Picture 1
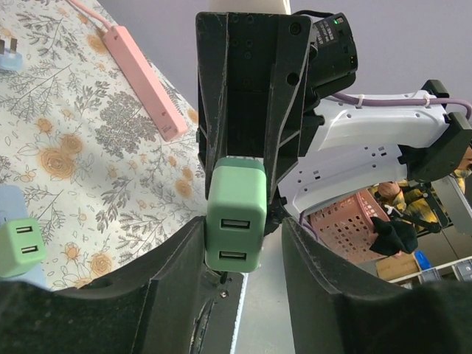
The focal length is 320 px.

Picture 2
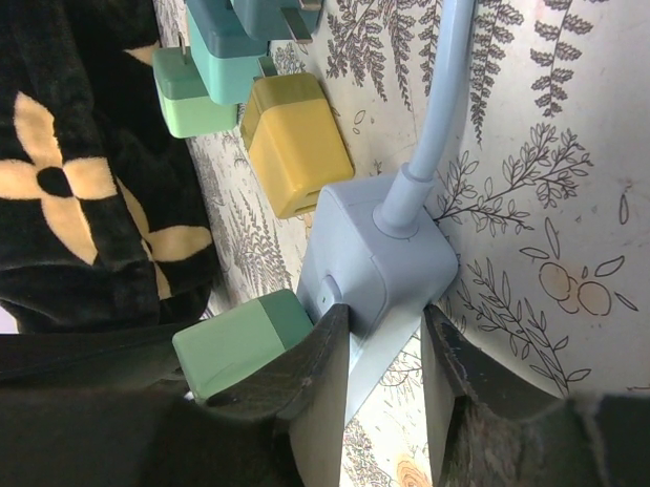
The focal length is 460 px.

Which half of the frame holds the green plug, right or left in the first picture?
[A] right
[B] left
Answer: [B] left
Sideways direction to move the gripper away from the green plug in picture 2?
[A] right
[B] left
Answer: [A] right
